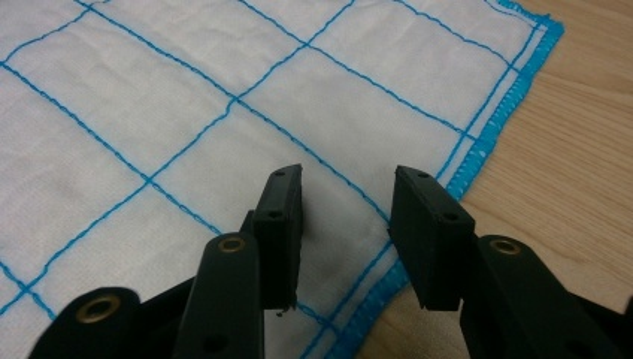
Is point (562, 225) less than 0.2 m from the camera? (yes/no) yes
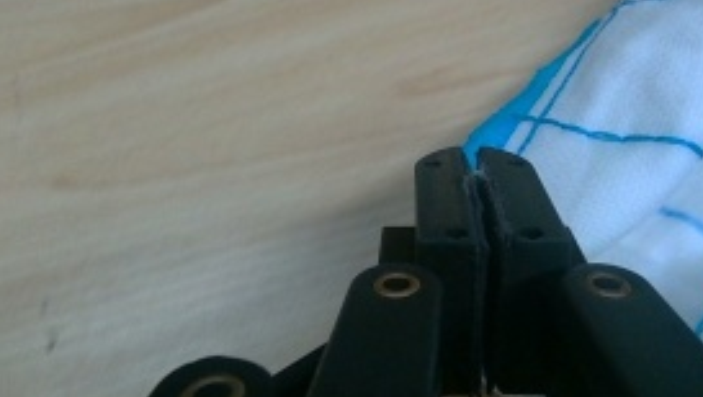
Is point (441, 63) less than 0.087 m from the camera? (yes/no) no
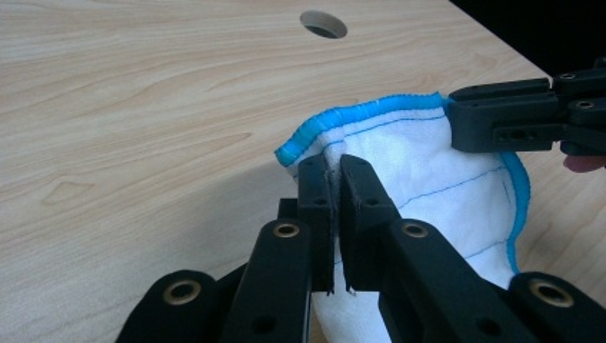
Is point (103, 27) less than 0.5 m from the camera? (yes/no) yes
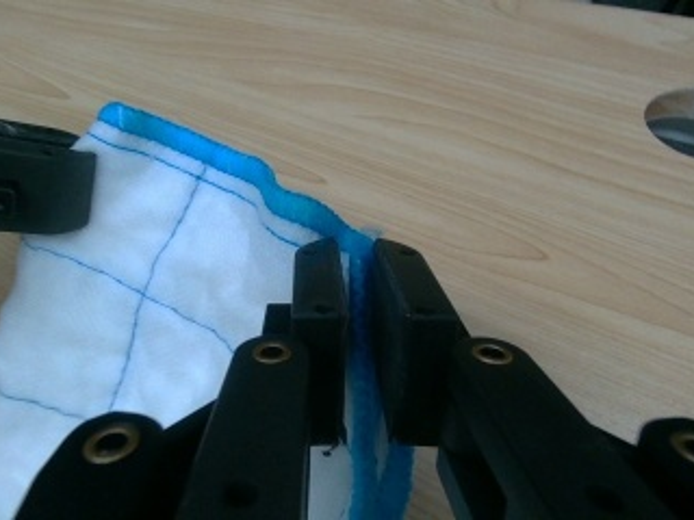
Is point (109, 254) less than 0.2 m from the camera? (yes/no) yes
